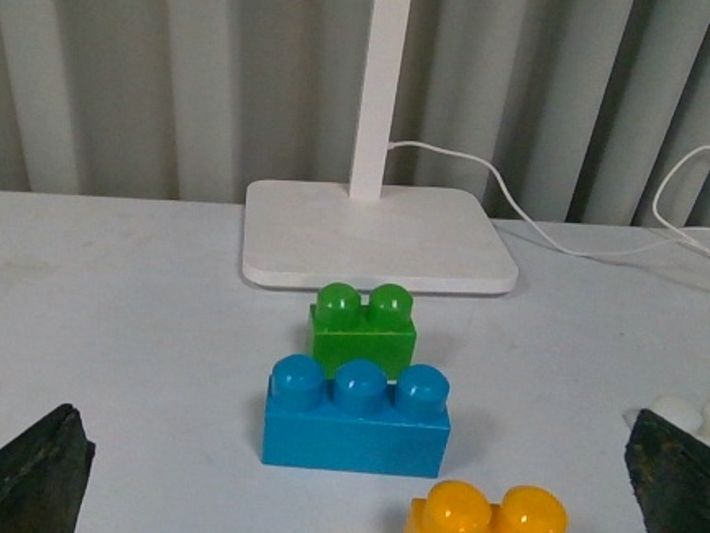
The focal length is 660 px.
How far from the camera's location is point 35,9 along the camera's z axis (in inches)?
22.59

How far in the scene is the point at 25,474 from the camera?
74 millimetres

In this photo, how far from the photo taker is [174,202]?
64.2 centimetres

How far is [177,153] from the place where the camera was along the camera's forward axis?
654mm

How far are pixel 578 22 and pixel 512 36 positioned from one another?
56 millimetres

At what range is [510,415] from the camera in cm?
40.7

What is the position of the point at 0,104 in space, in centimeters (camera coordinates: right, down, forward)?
(-35.6, -16.4, 63.4)

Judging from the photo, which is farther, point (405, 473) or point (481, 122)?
point (481, 122)

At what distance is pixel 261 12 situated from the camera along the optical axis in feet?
2.001

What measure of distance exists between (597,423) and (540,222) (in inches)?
11.41

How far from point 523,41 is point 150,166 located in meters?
0.381

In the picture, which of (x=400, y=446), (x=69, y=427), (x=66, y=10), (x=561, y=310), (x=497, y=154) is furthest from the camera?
(x=497, y=154)

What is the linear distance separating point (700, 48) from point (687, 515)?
619 millimetres

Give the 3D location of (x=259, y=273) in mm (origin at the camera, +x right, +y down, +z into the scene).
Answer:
(-73, 5, 495)

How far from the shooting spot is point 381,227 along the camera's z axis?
578mm

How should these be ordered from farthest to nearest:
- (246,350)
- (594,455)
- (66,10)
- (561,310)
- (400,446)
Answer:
(66,10) > (561,310) > (246,350) > (594,455) > (400,446)

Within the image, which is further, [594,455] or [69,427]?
[594,455]

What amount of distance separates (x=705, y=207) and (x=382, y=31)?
370mm

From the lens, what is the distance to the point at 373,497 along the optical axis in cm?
33.6

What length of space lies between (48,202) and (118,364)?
279 mm

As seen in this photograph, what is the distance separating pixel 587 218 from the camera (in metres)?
0.690

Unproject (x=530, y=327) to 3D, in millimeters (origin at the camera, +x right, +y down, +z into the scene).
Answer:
(129, 46, 499)

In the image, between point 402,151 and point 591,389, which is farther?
point 402,151
